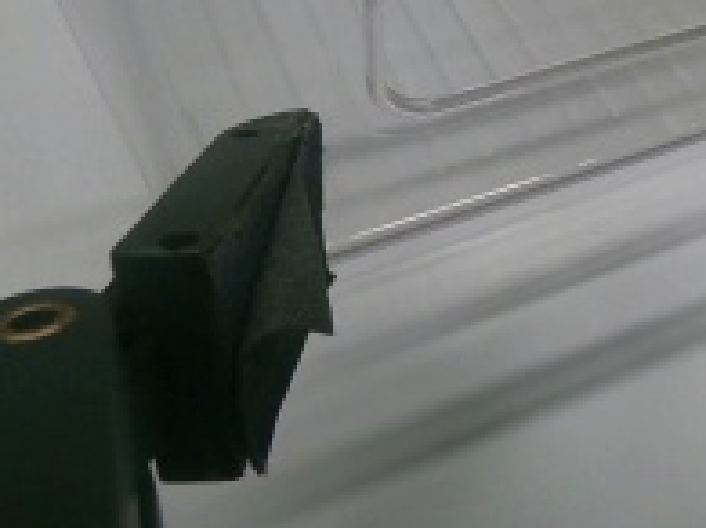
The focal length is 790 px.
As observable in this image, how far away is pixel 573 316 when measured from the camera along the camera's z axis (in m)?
0.146

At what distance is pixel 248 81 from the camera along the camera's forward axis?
0.344ft

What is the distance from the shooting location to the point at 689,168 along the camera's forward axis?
161mm

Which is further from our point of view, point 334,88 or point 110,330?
point 334,88

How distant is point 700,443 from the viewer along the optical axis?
0.436ft

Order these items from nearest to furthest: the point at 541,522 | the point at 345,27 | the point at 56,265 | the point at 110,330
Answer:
1. the point at 110,330
2. the point at 345,27
3. the point at 541,522
4. the point at 56,265

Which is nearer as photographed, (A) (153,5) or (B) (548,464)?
(A) (153,5)

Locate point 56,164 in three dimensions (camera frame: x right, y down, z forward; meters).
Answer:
(-0.057, -0.020, 0.168)

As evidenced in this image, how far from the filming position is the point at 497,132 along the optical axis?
0.166 m

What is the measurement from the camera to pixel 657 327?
0.144 metres

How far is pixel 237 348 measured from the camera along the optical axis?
0.081 metres

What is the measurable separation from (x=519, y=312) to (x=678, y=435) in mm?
37

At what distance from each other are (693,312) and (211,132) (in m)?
0.096

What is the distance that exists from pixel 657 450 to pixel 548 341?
27 mm

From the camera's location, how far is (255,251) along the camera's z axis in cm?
8.5

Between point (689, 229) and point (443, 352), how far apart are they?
0.059 meters

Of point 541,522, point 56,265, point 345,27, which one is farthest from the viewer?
point 56,265

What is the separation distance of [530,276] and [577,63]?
0.057 metres

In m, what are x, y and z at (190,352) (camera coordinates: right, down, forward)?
(-0.015, 0.008, 0.078)

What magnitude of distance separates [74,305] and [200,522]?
6.6cm

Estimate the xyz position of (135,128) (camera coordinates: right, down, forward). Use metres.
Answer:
(-0.027, -0.018, 0.108)

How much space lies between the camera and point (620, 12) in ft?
0.599

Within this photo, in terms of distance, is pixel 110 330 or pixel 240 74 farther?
pixel 240 74
